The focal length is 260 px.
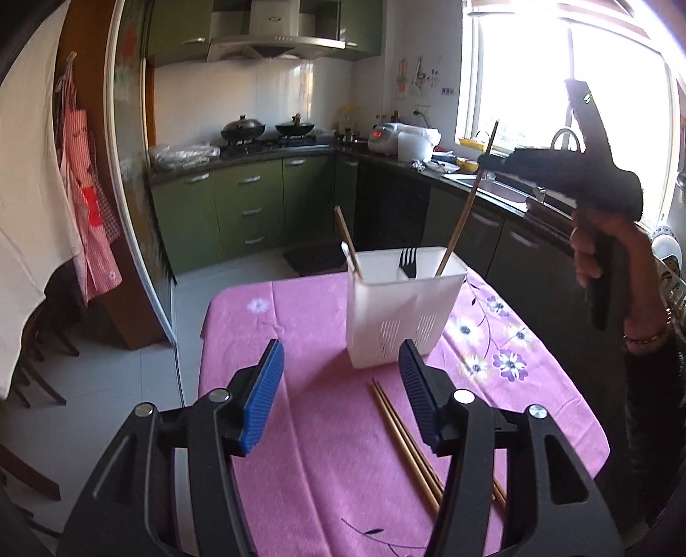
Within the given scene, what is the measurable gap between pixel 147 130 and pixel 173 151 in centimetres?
43.6

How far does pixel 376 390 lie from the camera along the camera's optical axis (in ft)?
1.096

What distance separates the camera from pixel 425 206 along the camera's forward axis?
3.889ft

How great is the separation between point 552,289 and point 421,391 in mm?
956

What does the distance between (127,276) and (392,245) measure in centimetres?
140.9

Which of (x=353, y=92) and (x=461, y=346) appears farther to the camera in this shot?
(x=353, y=92)

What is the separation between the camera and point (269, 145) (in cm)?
165.9

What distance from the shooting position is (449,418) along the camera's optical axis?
71 mm

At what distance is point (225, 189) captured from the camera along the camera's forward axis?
148.7 centimetres

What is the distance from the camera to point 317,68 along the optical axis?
5.714 ft

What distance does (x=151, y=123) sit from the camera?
1.288 metres

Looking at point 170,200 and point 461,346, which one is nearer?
point 461,346

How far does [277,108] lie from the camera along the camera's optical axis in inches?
70.64

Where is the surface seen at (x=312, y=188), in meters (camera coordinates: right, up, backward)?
(-0.200, 0.658, -1.791)

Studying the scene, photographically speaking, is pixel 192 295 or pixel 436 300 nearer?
pixel 436 300

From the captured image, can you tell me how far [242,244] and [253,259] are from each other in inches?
6.43

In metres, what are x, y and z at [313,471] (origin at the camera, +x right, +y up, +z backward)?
(-0.030, -0.216, -0.240)
